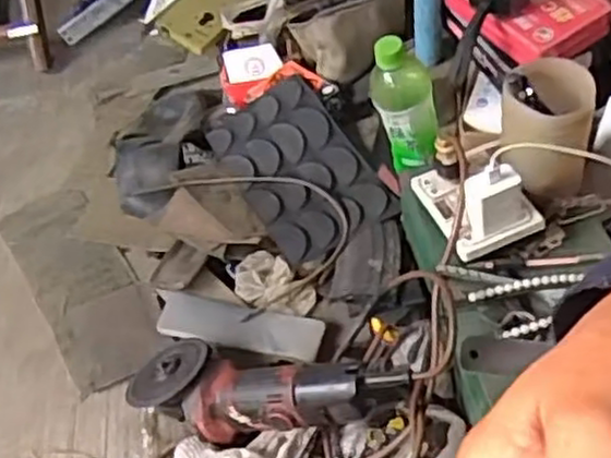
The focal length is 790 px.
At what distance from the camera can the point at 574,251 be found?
0.717 metres

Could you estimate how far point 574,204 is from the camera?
2.427 feet

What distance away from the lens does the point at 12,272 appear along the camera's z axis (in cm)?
95.9

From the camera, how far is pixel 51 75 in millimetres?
1161

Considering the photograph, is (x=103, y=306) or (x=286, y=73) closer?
(x=103, y=306)

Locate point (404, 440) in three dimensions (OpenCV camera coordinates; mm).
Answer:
(90, 193, 714)

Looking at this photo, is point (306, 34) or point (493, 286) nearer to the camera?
point (493, 286)

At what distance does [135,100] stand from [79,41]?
18.4 centimetres

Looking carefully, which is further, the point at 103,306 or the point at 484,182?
the point at 103,306

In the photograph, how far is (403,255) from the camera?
84.5 cm

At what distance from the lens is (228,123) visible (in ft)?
3.278

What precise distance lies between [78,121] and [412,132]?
1.700 feet

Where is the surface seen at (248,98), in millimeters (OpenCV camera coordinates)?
(-75, -171, 1029)

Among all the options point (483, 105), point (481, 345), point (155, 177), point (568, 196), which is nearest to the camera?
point (481, 345)

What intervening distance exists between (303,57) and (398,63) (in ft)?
0.935

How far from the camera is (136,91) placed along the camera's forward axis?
3.684 feet

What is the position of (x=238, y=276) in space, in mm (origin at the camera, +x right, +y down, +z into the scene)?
(-76, 54, 886)

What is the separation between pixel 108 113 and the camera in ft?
3.663

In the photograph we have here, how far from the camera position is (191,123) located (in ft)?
3.426

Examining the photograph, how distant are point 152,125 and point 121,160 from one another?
3.50 inches

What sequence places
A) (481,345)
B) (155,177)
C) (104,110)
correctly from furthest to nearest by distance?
(104,110) > (155,177) > (481,345)

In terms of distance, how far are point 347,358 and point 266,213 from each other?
19.8 cm

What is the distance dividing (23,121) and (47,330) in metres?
0.366
